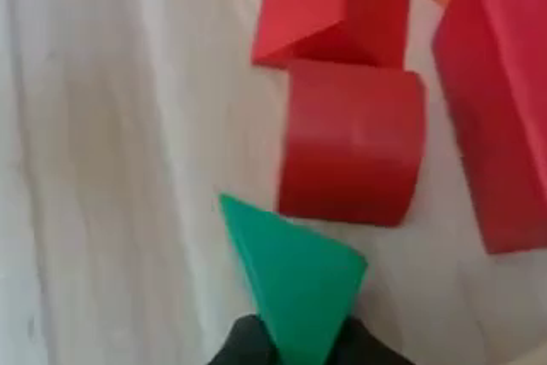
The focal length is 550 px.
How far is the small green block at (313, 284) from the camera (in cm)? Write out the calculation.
True size ≈ 2.0 cm
Edge pixels: (256, 306), (366, 265)
Size in pixels = sqrt((366 - 256)^2 + (306 - 265)^2) = 117 px
Depth = focal length * true size / size in pixels = 550 * 2.0 / 117 = 9.4 cm
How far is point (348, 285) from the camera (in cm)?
9.4
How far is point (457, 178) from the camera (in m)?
0.134
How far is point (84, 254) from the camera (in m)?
0.126
